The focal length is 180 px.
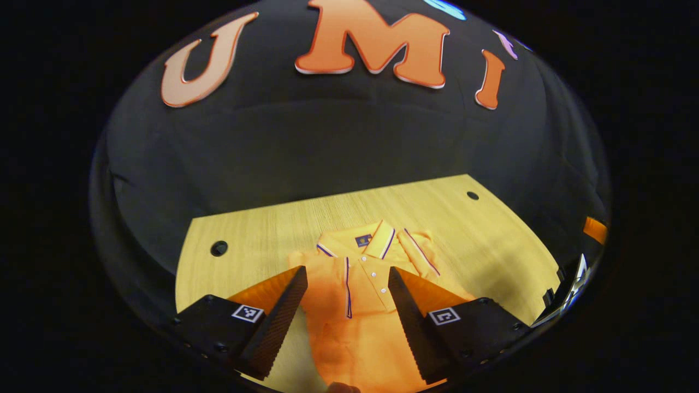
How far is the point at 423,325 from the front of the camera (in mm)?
63

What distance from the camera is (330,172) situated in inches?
19.05

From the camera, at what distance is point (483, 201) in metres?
0.495

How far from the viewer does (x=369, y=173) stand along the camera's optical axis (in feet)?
1.713

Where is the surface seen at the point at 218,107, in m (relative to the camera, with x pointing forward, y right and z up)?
(0.244, -0.288, 0.231)

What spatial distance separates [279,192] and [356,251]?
29.1 cm

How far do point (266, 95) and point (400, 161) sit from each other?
0.424 meters

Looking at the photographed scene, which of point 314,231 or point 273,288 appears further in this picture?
point 314,231

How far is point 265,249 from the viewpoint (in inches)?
14.92

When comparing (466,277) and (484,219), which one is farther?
(484,219)

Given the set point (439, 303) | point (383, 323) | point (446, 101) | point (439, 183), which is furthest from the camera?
point (439, 183)

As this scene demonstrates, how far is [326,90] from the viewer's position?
30.6cm

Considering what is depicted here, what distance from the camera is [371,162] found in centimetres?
49.3

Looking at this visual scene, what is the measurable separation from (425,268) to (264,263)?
0.358 metres

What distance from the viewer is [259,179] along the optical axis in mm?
426

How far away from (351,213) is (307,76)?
1.369 ft

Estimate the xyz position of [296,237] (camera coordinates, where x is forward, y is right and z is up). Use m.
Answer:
(0.423, -0.138, -0.107)
